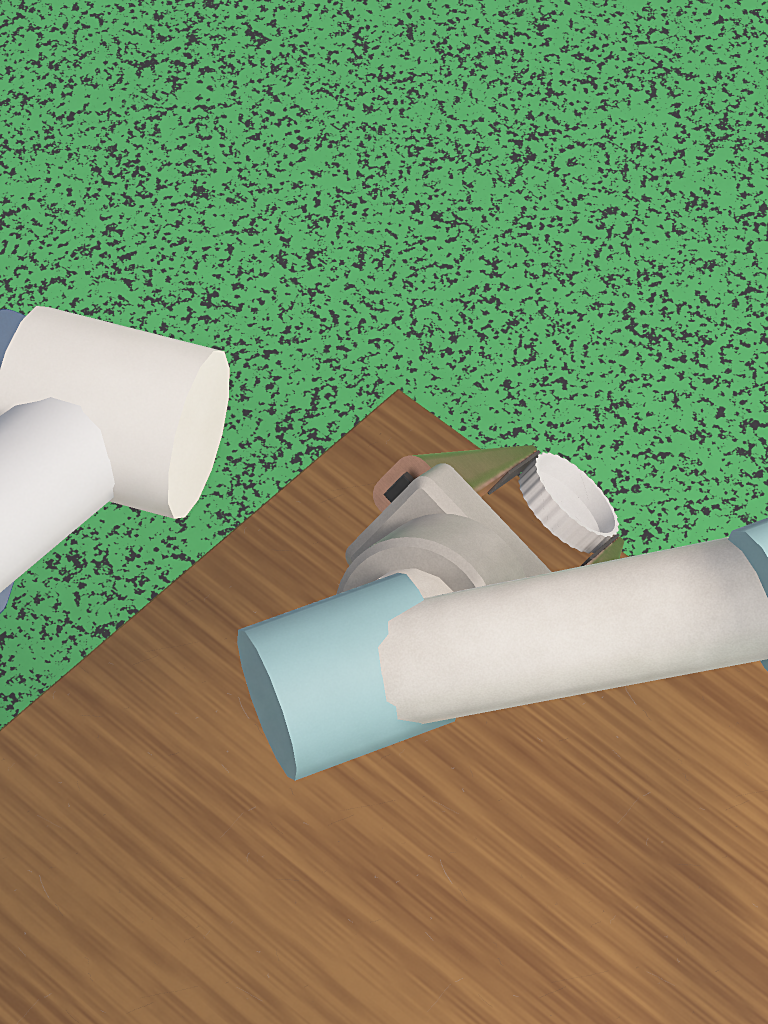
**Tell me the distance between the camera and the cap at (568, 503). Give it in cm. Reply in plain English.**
The cap at (568, 503) sits 136.3 centimetres from the camera.

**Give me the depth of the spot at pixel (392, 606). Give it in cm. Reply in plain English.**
Looking through the camera, the spot at pixel (392, 606) is about 109.1 centimetres away.

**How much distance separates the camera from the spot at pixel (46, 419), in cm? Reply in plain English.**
The spot at pixel (46, 419) lies at roughly 120.1 centimetres from the camera.

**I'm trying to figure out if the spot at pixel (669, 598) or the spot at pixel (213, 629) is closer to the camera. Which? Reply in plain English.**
Between the spot at pixel (669, 598) and the spot at pixel (213, 629), the one more in the foreground is the spot at pixel (669, 598).

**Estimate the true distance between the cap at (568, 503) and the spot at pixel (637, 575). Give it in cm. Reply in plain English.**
Measured point to point, the cap at (568, 503) and the spot at pixel (637, 575) are 30.4 centimetres apart.

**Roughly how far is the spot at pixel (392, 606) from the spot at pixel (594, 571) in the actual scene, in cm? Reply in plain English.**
Straight-line distance, the spot at pixel (392, 606) to the spot at pixel (594, 571): 7.6 centimetres.

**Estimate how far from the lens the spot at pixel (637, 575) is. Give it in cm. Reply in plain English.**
The picture puts the spot at pixel (637, 575) at a depth of 106.1 centimetres.

